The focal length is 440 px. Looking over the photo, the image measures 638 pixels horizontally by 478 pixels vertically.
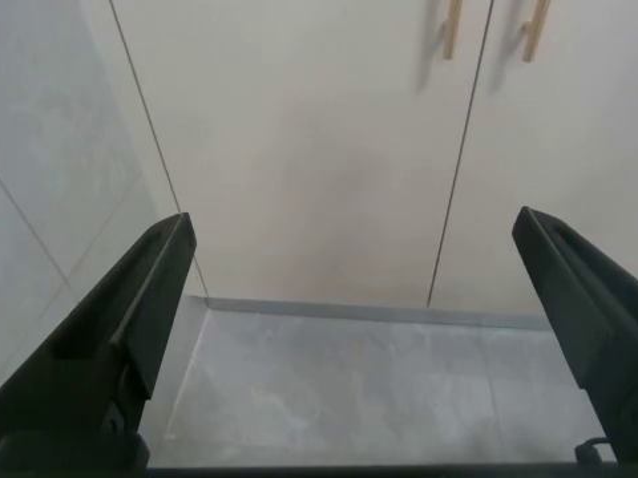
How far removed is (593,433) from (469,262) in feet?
1.222

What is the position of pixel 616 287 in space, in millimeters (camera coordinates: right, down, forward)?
(64, 11, 92)

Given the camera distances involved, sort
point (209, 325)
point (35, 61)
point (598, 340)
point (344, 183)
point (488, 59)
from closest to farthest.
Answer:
point (598, 340) → point (35, 61) → point (488, 59) → point (344, 183) → point (209, 325)

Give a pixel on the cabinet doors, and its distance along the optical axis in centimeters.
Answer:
(339, 146), 55.3 centimeters

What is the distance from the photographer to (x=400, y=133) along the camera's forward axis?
1.758ft

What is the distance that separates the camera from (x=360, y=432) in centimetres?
72.9

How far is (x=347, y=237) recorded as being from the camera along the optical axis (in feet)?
2.149

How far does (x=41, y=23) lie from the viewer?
40.6 cm

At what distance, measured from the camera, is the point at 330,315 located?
0.876 meters

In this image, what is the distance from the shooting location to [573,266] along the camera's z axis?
98 millimetres

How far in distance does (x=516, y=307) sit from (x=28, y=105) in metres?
0.743

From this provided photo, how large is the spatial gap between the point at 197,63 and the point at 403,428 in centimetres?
64.0

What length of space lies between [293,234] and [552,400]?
21.66 inches

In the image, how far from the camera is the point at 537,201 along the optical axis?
59.2 cm

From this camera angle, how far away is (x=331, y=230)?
64.8 centimetres

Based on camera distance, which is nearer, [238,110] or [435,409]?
[238,110]

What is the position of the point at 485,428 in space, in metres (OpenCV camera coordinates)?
(0.284, 0.323, 0.724)

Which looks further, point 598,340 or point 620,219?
point 620,219
